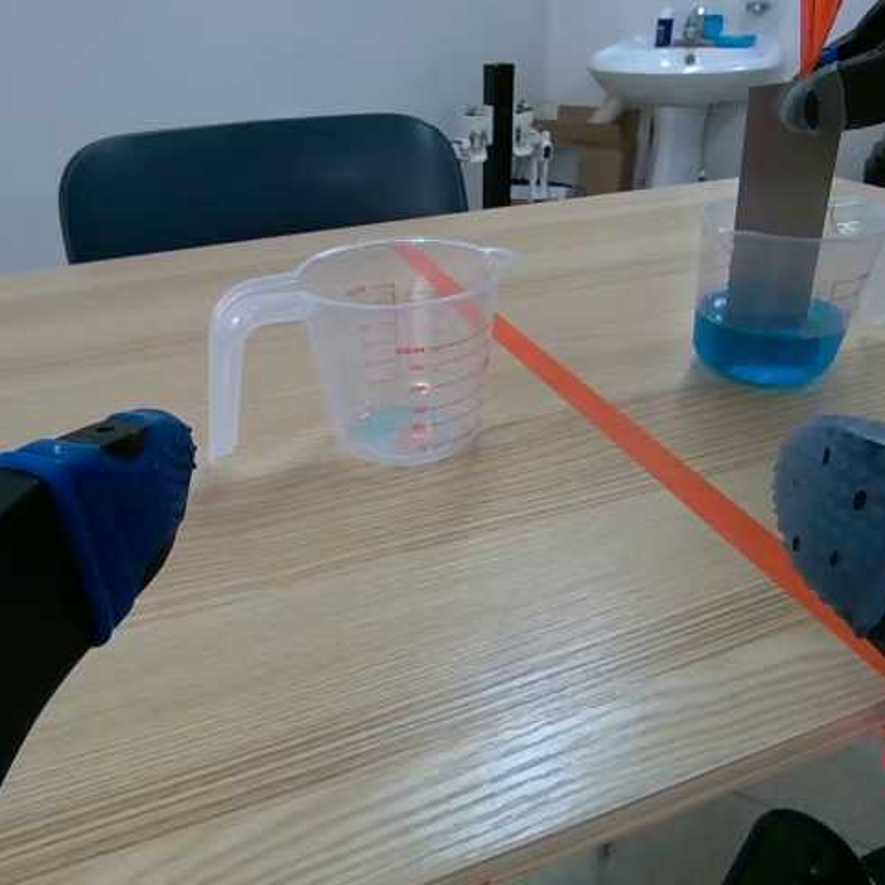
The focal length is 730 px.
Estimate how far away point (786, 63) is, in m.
2.297
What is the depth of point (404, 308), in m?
0.280
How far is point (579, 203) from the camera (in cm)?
75.4
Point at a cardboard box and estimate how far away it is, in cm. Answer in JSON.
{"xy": [607, 146], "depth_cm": 255.2}
